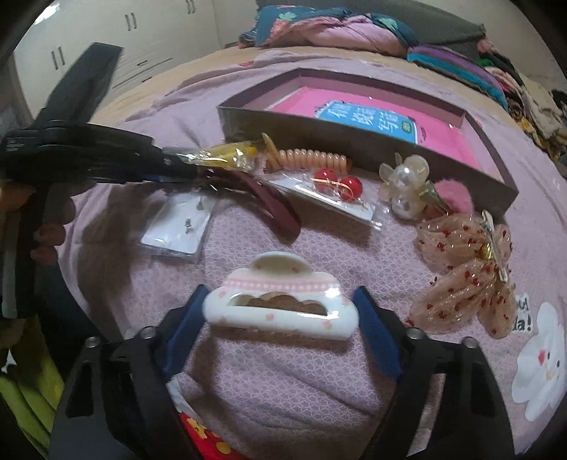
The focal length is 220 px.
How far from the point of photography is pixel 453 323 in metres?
0.085

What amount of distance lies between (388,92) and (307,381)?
1.270 feet

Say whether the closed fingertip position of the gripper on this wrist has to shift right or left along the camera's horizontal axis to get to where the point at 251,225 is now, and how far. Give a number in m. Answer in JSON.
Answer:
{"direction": "left", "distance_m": 0.022}

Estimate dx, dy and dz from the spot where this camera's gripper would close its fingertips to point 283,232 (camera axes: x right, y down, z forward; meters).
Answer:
(0.000, -0.036, 0.011)

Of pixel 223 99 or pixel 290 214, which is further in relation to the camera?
pixel 223 99

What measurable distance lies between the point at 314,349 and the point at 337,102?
306mm

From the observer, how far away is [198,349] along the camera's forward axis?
0.105 meters

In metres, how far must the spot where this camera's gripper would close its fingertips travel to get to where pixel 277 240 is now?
0.033

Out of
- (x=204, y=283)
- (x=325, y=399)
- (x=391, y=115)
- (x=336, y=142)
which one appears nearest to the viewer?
(x=325, y=399)

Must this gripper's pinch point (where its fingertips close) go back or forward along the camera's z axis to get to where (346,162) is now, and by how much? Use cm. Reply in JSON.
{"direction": "forward", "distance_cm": 3.2}

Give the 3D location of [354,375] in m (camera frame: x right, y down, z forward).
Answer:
(0.036, 0.072, 0.087)

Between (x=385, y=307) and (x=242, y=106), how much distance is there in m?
0.248

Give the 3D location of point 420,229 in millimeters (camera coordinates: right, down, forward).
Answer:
(96, -2, 129)

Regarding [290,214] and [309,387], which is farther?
[290,214]

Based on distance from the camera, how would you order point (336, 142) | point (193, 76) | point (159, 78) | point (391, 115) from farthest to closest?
point (159, 78)
point (193, 76)
point (391, 115)
point (336, 142)

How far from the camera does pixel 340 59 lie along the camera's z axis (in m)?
0.477

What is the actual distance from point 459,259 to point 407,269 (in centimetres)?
3.4

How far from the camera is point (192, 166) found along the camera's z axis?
0.152 m

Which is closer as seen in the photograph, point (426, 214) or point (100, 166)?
point (100, 166)

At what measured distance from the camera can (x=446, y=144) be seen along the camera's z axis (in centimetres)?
20.1

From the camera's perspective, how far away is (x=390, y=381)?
0.081 meters

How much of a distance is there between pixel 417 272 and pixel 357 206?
0.057 meters

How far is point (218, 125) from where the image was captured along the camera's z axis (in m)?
0.241

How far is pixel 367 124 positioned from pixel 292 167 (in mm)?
125

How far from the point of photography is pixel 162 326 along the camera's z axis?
74 mm

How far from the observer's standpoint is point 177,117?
26.9 centimetres

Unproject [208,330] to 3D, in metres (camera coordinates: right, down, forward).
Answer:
(-0.042, 0.056, 0.110)
